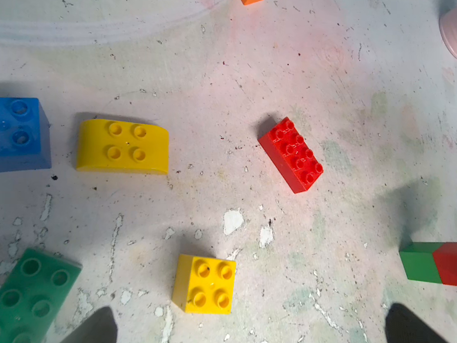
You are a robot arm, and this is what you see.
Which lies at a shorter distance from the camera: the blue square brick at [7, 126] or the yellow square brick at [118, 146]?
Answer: blue square brick
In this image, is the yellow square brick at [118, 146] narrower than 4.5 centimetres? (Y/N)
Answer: Y
